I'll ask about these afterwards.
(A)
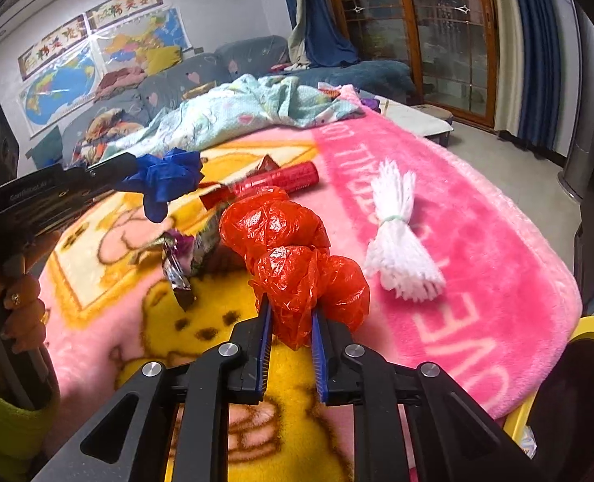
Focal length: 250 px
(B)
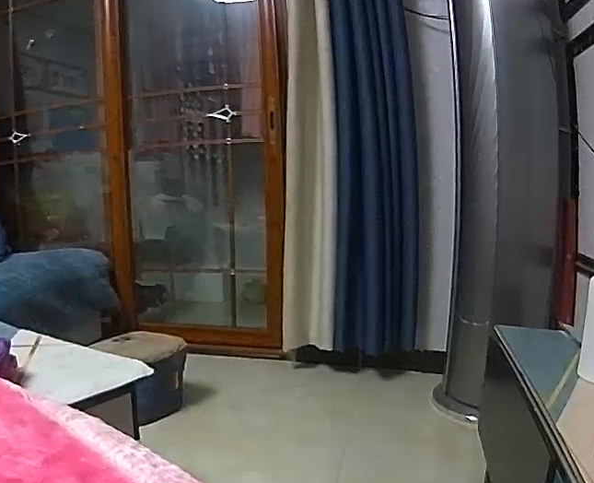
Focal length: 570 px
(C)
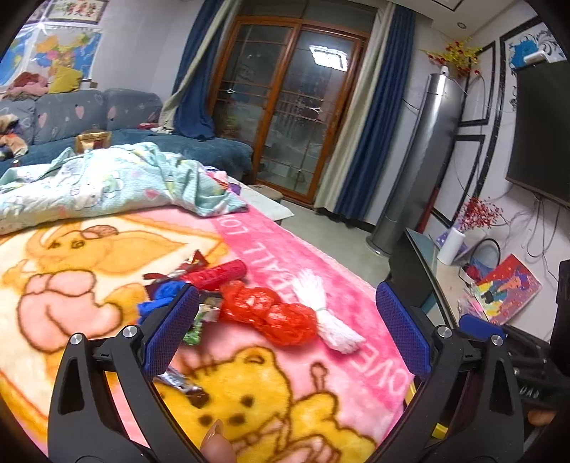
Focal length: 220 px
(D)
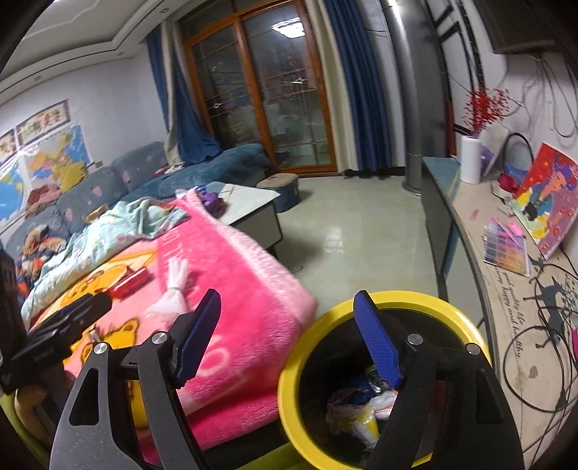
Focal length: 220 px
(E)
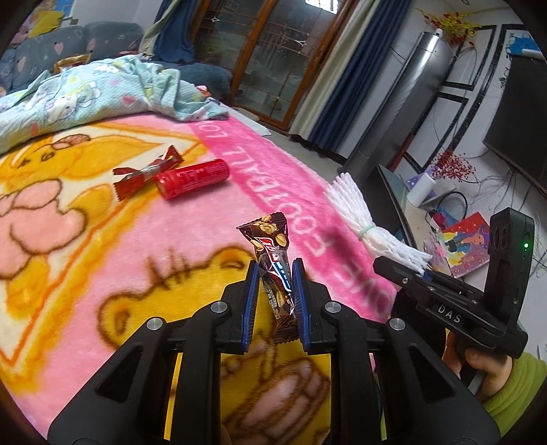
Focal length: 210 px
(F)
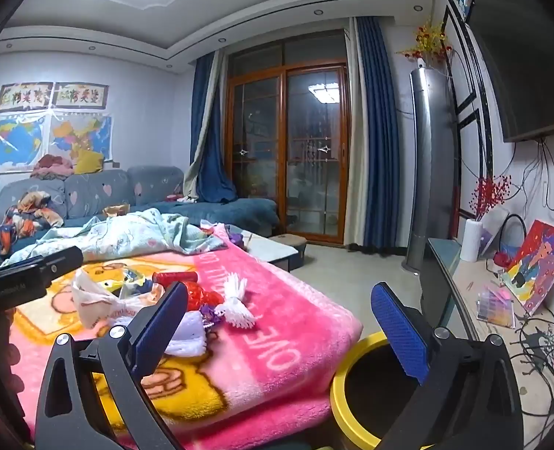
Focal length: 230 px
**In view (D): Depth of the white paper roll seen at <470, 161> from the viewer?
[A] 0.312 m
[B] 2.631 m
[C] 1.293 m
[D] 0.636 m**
[D]

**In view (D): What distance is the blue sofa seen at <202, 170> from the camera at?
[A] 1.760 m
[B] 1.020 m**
[A]

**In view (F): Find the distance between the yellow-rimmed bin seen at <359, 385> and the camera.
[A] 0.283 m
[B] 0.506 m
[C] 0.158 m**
[A]

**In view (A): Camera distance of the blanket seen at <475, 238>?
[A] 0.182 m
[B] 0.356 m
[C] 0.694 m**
[A]

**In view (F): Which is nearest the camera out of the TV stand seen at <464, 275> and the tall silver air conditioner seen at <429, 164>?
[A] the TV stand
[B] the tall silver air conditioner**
[A]

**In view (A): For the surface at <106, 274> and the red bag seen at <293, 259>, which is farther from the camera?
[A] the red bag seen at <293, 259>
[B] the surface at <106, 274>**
[B]

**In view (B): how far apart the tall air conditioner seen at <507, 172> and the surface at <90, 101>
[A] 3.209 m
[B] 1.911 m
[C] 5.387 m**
[B]

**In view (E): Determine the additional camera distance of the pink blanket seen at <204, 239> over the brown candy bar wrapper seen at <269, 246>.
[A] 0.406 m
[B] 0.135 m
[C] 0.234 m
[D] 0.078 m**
[D]

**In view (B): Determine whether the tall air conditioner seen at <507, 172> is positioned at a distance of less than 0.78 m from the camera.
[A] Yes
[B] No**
[B]

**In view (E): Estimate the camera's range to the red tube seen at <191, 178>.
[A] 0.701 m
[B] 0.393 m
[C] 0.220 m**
[C]

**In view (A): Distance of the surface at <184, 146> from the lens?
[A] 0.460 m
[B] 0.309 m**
[A]

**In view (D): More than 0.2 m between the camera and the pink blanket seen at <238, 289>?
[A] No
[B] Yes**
[B]

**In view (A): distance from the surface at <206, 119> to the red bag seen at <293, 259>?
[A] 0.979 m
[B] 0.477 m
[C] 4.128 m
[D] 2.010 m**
[B]

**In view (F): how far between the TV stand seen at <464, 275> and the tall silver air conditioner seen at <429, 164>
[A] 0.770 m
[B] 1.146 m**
[B]

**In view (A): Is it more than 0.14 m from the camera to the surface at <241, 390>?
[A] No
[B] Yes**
[A]

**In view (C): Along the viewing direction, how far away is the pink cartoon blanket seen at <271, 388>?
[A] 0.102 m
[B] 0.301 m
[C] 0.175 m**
[C]

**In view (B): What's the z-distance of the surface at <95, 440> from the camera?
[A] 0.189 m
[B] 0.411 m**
[B]

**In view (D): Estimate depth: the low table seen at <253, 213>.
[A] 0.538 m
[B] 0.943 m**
[B]

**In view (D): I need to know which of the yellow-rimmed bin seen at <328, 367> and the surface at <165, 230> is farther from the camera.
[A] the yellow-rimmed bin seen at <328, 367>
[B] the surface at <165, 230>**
[B]

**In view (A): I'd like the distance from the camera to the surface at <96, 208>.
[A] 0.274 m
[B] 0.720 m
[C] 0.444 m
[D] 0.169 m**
[C]

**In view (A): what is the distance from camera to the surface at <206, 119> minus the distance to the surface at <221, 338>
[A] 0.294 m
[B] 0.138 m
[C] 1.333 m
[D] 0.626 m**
[A]

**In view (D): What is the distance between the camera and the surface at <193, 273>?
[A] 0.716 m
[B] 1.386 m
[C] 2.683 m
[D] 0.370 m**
[D]

